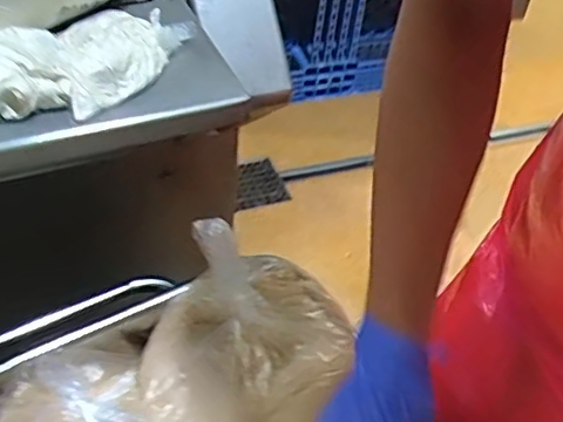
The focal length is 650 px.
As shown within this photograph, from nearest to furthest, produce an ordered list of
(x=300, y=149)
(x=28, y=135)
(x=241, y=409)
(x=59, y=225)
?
(x=28, y=135) → (x=241, y=409) → (x=59, y=225) → (x=300, y=149)

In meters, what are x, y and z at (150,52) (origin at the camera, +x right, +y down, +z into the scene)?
(-0.125, -0.151, 0.610)

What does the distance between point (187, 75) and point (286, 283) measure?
0.863 feet

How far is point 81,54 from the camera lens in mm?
570

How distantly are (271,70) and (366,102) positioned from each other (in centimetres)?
159.8

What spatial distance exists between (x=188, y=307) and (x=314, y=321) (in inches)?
5.90

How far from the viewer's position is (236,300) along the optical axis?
695 millimetres

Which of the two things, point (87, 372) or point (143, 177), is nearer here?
point (87, 372)

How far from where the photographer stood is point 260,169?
6.852 ft

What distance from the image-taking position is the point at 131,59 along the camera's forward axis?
589 mm

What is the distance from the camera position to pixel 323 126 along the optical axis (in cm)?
220.9

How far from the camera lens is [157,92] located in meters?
0.598

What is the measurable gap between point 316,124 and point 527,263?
1.727 m

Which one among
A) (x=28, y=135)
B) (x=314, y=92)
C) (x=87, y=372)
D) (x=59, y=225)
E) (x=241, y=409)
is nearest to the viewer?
(x=28, y=135)

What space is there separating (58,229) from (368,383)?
62.6cm

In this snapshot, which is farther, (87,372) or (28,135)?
(87,372)

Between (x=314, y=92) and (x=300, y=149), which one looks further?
(x=314, y=92)

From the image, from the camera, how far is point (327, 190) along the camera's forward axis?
2.037m

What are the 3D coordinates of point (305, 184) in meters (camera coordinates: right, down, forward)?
(0.074, -0.084, 2.063)

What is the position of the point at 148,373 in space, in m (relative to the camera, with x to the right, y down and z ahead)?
(-0.145, 0.176, 0.712)

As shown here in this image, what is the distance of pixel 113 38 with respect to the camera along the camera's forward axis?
23.09 inches

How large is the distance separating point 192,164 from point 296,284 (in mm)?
410

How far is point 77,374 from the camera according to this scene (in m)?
0.700
